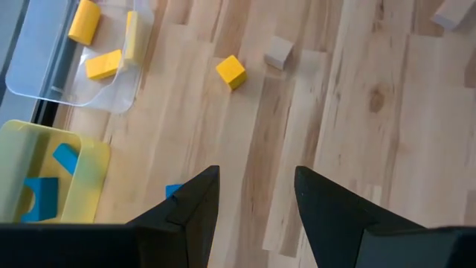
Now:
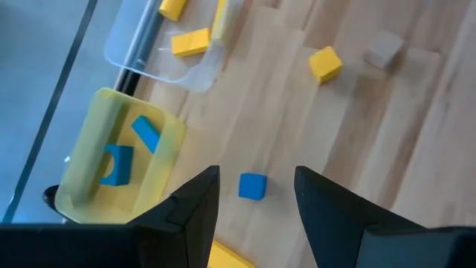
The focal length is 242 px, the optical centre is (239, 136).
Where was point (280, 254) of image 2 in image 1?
[217, 257]
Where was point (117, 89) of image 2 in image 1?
[32, 121]
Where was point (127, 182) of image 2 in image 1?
[55, 215]
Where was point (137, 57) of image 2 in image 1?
[51, 85]
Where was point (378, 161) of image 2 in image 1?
[290, 153]
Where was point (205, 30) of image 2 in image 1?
[118, 51]
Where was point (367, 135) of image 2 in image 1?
[278, 131]
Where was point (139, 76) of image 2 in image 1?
[57, 105]
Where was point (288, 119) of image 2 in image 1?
[208, 126]
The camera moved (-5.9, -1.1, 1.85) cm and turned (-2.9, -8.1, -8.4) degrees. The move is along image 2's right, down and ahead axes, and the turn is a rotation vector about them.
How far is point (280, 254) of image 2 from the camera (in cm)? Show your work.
In image 1: (217, 257)
Lens distortion: small
With the camera's turn undone = (217, 257) rotated by (2.9, 8.1, 8.4) degrees = (235, 239)
Shift in x = 235 - 280 = -45 px
Pixels from centre = 235 - 239 = -4 px
Depth = (focal length × move right - pixels from centre × move ahead) / shift = (242 × (-5.9) - (-4) × 1.85) / (-45) = (-1427.8 - (-7.4)) / (-45) = -1420.4 / (-45) = 31.6 cm
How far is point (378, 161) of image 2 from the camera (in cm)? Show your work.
In image 1: (290, 153)
Lens distortion: small
With the camera's turn undone = (290, 153) rotated by (2.9, 8.1, 8.4) degrees = (324, 151)
Shift in x = 324 - 378 = -54 px
Pixels from centre = 324 - 239 = 85 px
Depth = (focal length × move right - pixels from centre × move ahead) / shift = (242 × (-5.9) - 85 × 1.85) / (-54) = (-1427.8 - 157.25) / (-54) = -1585.05 / (-54) = 29.4 cm
